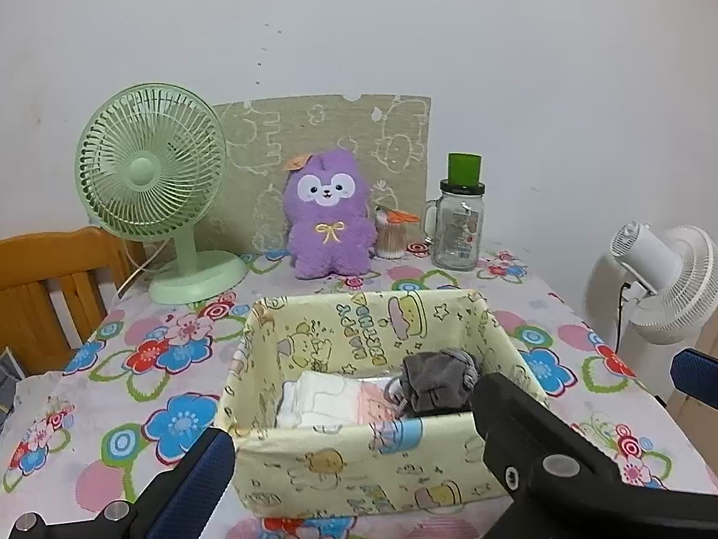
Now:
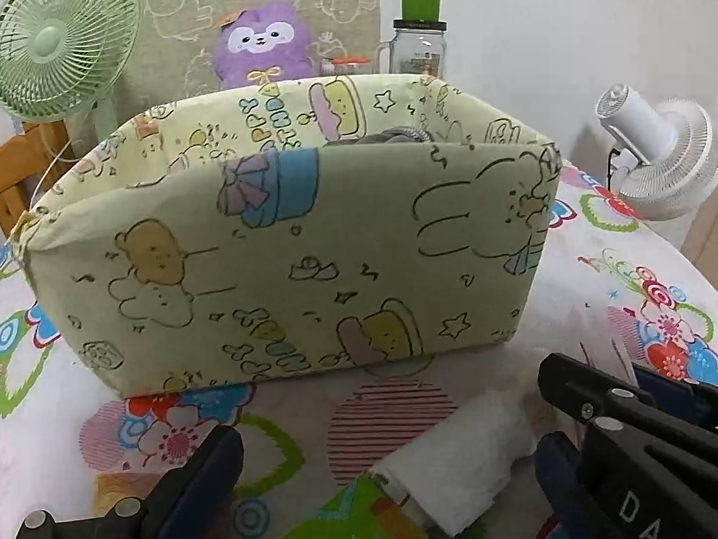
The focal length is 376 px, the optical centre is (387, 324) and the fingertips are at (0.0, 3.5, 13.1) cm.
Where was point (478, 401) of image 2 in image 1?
[490, 530]
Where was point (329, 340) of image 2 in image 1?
[409, 498]
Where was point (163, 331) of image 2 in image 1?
[314, 491]
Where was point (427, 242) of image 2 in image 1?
[470, 456]
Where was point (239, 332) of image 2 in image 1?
[360, 494]
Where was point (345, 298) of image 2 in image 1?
[423, 481]
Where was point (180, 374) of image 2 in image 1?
[313, 510]
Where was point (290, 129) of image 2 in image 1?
[372, 329]
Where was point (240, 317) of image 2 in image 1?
[363, 488]
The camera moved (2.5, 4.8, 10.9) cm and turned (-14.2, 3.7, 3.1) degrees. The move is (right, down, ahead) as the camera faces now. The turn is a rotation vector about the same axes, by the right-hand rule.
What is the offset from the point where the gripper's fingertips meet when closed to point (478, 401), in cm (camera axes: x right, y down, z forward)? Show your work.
Match in image 1: (490, 530)
Lens distortion: too large to triangulate
Depth ≈ 14.2 cm
Right of the camera = (x − centre x) × depth ÷ focal length = (478 − 387) × 14.2 ÷ 376 = 3.4 cm
Down from the camera = (y − centre y) × depth ÷ focal length = (401 − 324) × 14.2 ÷ 376 = 2.9 cm
From the fingertips = (right, down, depth) − fingertips = (3.4, 2.9, 14.2) − (0.0, 3.5, 13.1) = (3.4, -0.6, 1.1) cm
If I closed now, would that point be between the fingertips? maybe
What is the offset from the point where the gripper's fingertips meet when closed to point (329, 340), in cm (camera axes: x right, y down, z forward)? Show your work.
Match in image 1: (409, 498)
Lens distortion: small
Without the rotation = (409, 498) rotated by (14.2, -3.7, -3.1) degrees = (390, 394)
Shift in x = 390 − 329 = 61 px
Pixels from centre = 390 − 387 = 3 px
Depth = (focal length × move right − pixels from centre × move ahead) ÷ shift = (376 × 2.5 − 3 × 10.9) ÷ 61 = (940 − 32.7) ÷ 61 = 907.3 ÷ 61 = 14.9 cm
Right of the camera = (x − centre x) × depth ÷ focal length = (329 − 387) × 14.9 ÷ 376 = -2.3 cm
Down from the camera = (y − centre y) × depth ÷ focal length = (340 − 324) × 14.9 ÷ 376 = 0.6 cm
From the fingertips = (right, down, depth) − fingertips = (-2.3, 0.6, 14.9) − (0.0, 3.5, 13.1) = (-2.3, -2.9, 1.8) cm
If I closed now, would that point be between the fingertips? no
